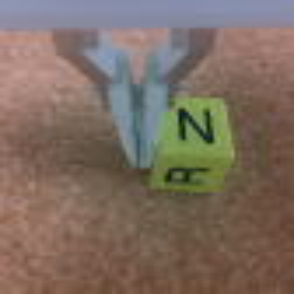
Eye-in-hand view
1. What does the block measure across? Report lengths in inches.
~1.4 in.
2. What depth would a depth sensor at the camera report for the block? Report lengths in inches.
~6.9 in.
